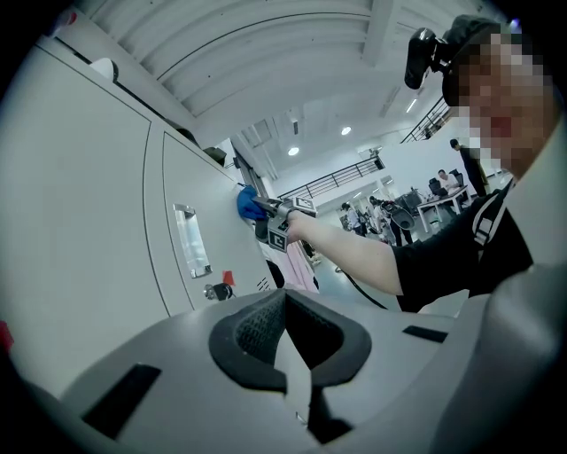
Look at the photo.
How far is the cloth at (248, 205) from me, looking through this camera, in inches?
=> 14.5 in.
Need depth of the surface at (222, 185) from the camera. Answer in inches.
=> 13.1 in.
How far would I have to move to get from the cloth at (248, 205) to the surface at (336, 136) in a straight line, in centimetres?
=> 631.9 cm.
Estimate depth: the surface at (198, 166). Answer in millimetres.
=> 248 mm.
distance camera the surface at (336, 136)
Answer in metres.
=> 4.886 m.
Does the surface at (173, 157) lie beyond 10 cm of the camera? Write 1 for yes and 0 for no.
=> 1
